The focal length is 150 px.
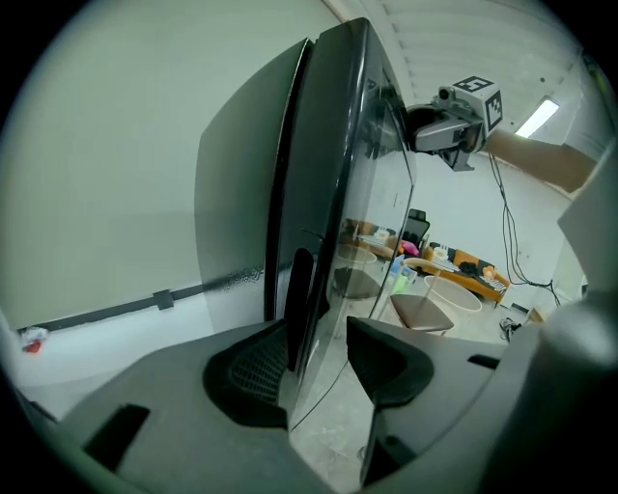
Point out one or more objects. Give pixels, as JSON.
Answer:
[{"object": "fridge door", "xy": [358, 193]}]

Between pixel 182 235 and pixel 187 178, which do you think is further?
pixel 182 235

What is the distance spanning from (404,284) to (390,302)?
975 millimetres

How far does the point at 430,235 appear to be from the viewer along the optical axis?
2.625m

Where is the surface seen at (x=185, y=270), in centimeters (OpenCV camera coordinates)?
(-59.8, 11.1, 55.0)

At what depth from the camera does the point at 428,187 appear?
2473 millimetres

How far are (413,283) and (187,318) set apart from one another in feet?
7.039

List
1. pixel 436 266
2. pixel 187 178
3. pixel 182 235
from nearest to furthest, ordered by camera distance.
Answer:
1. pixel 187 178
2. pixel 182 235
3. pixel 436 266

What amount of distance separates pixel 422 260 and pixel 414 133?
1.025 meters

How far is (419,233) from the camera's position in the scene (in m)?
2.175

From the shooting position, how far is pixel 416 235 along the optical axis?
7.251ft

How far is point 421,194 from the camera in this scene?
2583mm

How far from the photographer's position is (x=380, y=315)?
1.033 meters

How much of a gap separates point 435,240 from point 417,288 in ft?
6.086

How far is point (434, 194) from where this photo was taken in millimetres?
2428

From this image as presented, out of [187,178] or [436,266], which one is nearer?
[187,178]

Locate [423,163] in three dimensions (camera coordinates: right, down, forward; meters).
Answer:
(2.323, -1.777, 2.422)

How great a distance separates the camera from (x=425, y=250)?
2618 millimetres
